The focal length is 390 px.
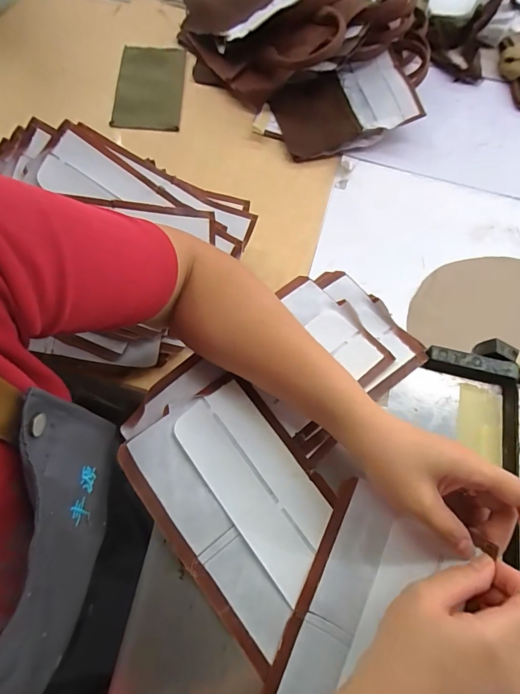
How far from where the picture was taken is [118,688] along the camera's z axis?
11.00 inches

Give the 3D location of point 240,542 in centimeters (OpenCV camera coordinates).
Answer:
(-1.6, 15.4, 30.4)

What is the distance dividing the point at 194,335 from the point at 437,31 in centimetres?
80.5

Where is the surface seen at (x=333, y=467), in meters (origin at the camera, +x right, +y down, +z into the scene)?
(0.062, 0.102, 0.326)

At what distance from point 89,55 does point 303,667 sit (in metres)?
0.916

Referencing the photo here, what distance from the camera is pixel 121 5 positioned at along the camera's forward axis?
718mm

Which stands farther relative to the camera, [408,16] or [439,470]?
[408,16]

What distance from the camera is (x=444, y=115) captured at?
2.166ft

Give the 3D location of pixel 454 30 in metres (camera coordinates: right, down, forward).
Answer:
(0.358, -0.584, 0.712)

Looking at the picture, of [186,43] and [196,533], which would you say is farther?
[186,43]

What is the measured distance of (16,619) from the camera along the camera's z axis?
17.4cm

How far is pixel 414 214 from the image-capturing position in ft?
1.980

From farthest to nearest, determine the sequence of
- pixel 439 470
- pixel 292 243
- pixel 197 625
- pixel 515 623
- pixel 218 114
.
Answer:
1. pixel 218 114
2. pixel 292 243
3. pixel 197 625
4. pixel 439 470
5. pixel 515 623

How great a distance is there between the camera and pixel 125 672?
0.934 ft

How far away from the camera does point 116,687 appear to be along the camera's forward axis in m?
0.280

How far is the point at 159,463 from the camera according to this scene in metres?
0.312

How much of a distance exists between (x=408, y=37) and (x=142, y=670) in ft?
2.955

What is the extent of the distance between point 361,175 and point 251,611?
1.994ft

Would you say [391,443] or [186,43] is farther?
[186,43]

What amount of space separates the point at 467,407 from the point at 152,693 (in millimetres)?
342

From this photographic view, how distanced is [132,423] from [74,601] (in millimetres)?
129

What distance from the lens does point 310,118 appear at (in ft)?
2.104

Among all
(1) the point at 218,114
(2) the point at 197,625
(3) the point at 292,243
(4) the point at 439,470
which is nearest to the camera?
(4) the point at 439,470
